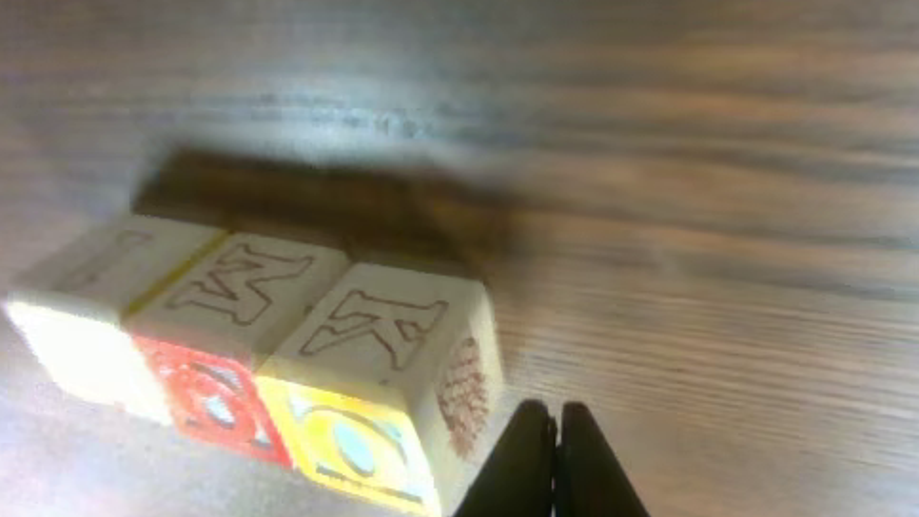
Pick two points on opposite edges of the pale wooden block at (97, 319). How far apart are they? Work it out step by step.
Physical size ~ 3.7 cm
Edge pixels: (76, 394), (127, 214)
Apparent size = sqrt((127 - 76)**2 + (394 - 214)**2) = 187 px
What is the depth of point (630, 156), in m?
0.09
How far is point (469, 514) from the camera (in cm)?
6.1
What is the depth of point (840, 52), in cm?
7.3
